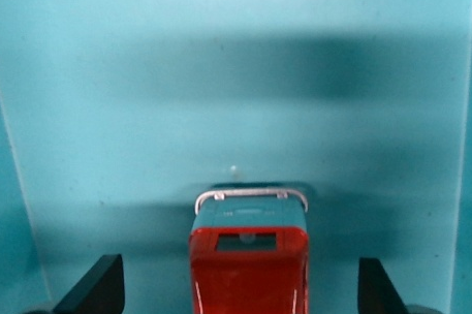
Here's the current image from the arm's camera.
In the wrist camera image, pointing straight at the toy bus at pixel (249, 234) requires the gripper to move up.
